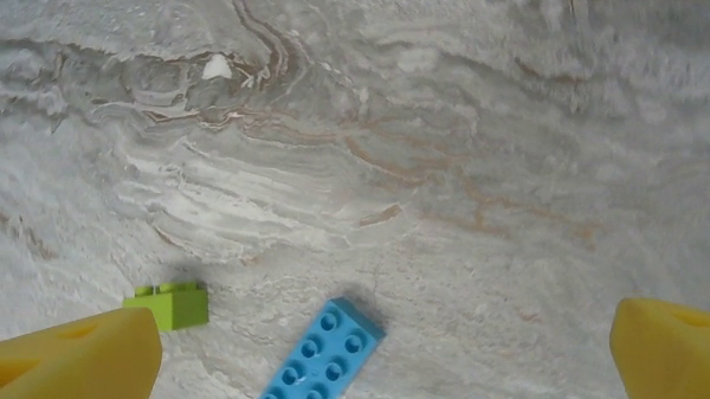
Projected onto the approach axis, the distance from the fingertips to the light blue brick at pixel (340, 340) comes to nine centimetres.
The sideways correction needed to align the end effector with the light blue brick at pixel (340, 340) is two centimetres left.
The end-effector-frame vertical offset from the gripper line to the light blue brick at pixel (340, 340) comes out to eleven centimetres down.
